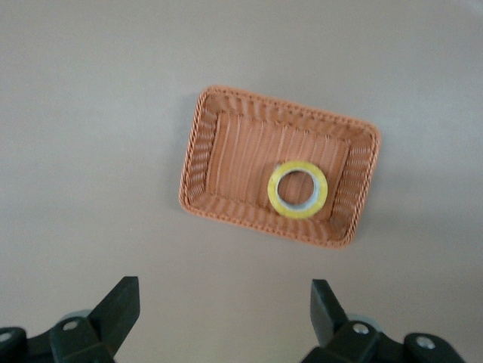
1. What depth does the camera see the tape at pixel (306, 209) at, in cm?
Roughly 56.3cm.
2. Please report the left/right offset of the tape at pixel (306, 209) from the gripper. [cm]
Should be 12.9cm right.
